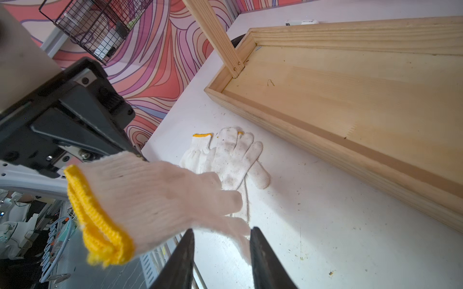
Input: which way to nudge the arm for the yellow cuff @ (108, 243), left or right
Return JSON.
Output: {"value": "left"}
